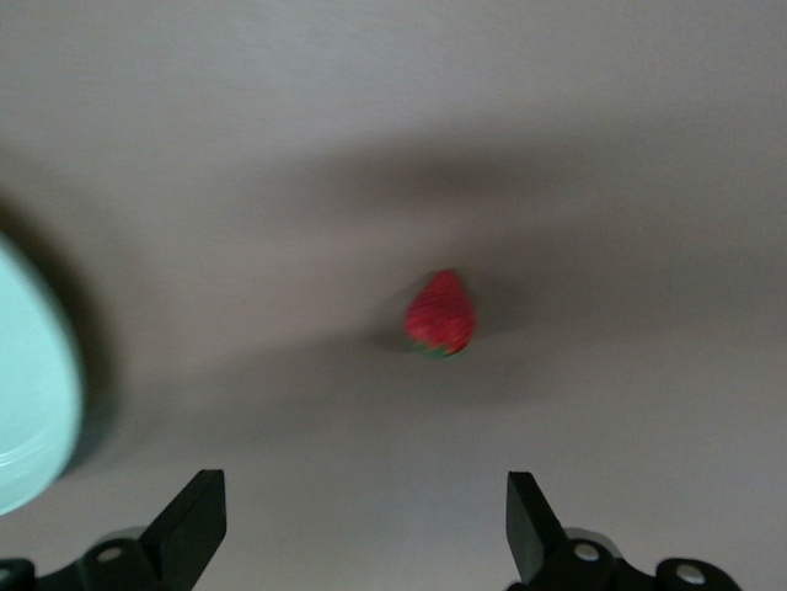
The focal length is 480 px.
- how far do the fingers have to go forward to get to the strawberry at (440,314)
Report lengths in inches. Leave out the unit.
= 2.0
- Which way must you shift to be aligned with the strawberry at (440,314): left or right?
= right
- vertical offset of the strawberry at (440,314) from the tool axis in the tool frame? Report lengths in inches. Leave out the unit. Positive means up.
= 2.0
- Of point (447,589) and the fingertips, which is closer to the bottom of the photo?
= point (447,589)
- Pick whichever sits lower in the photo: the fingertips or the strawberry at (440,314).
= the fingertips
